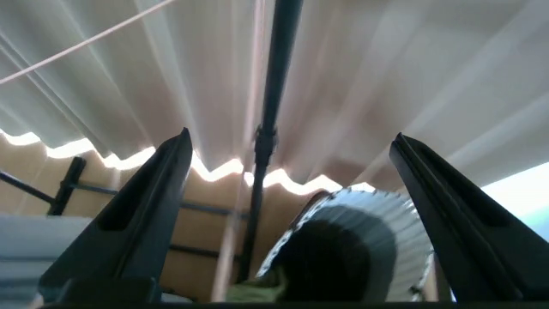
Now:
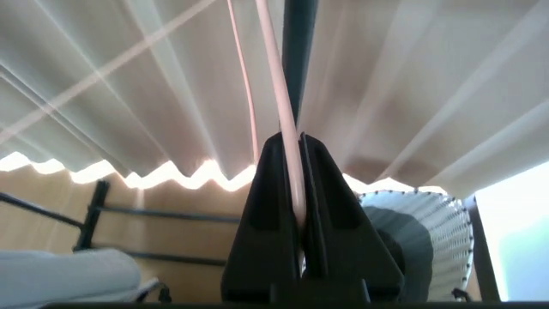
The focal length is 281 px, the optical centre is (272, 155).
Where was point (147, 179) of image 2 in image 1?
[126, 162]
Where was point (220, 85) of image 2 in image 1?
[211, 72]
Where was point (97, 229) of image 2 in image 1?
[68, 206]
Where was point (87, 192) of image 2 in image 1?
[61, 168]
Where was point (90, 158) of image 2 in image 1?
[70, 135]
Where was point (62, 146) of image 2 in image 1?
[41, 118]
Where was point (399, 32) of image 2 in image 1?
[383, 40]
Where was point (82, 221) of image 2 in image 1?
[53, 197]
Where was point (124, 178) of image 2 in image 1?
[103, 157]
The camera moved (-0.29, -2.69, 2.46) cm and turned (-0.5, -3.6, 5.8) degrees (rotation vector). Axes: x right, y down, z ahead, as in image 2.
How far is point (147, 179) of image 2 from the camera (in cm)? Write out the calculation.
Same point in image 1: (126, 162)
Lens distortion: small
Corrected for the turn = (126, 162) rotated by (0.5, 3.6, -5.8) degrees = (149, 173)
Parallax in y = 173 - 179 = -6 px, too small to triangulate
Estimated depth ~ 116.9 cm
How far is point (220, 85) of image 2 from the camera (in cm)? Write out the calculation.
Same point in image 1: (211, 72)
Lens distortion: small
Corrected for the turn = (211, 72) rotated by (0.5, 3.6, -5.8) degrees = (221, 76)
Parallax in y = 76 - 85 = -9 px, too small to triangulate
Estimated depth ~ 64.4 cm
